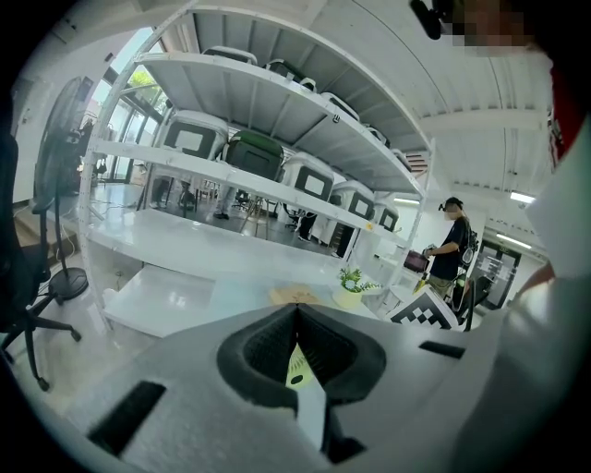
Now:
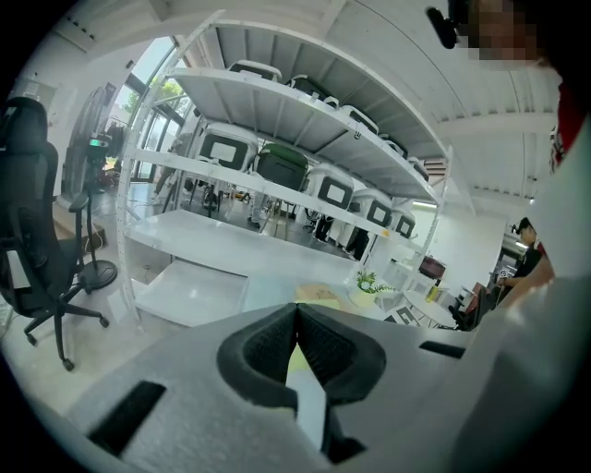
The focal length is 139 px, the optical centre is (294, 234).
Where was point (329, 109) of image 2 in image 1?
[305, 91]
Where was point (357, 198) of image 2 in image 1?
[338, 190]
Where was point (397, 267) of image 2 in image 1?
[381, 262]
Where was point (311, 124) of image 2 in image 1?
[287, 110]
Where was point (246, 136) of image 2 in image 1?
[215, 123]
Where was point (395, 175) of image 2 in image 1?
[377, 167]
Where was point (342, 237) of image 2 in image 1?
[324, 235]
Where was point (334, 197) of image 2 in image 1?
[313, 188]
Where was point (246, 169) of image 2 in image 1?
[213, 158]
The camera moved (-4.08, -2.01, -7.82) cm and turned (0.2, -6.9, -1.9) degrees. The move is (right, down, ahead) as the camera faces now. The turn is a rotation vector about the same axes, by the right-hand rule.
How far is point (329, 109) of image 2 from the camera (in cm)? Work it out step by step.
In image 1: (305, 91)
Lens distortion: too large to triangulate
Estimated depth ≈ 48.0 cm
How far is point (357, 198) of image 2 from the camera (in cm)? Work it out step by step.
In image 1: (338, 190)
Lens distortion: small
Corrected for the turn = (338, 190) rotated by (-0.2, 6.9, 1.9) degrees = (359, 190)
Disparity in y = 190 - 198 = -8 px, too small to triangulate
Estimated depth ≈ 90.9 cm
